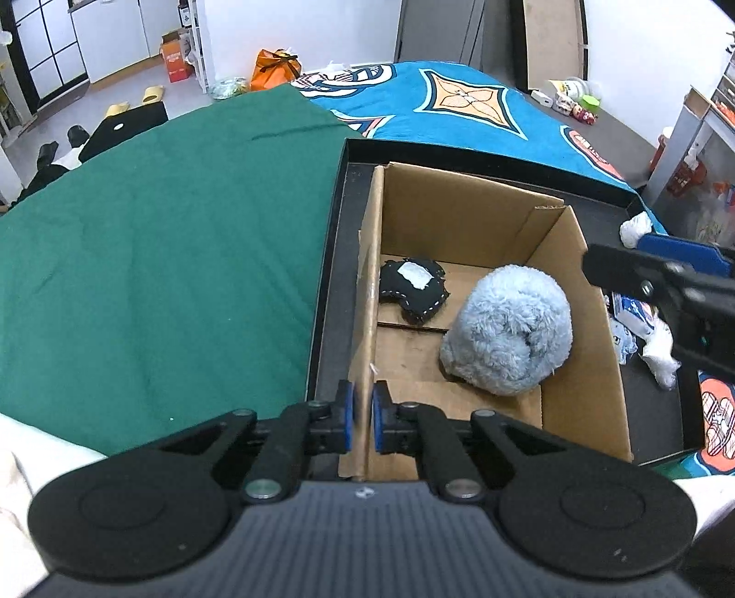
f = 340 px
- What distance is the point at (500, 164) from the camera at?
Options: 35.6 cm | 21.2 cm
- 35.6 cm
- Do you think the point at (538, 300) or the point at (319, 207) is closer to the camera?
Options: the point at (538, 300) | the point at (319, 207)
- the point at (538, 300)
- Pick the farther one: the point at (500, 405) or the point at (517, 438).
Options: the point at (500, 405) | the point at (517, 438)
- the point at (500, 405)
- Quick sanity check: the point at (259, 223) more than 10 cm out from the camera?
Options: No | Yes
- Yes
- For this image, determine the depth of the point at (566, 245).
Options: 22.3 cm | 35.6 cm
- 22.3 cm
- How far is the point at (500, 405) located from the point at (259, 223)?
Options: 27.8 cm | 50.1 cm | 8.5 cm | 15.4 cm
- 27.8 cm
